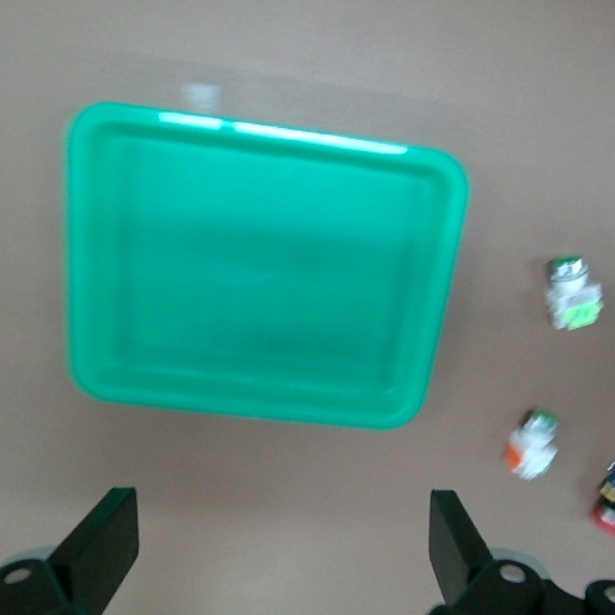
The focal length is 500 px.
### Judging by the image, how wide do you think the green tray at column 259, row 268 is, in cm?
33.1 centimetres

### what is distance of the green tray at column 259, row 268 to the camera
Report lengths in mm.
462 millimetres

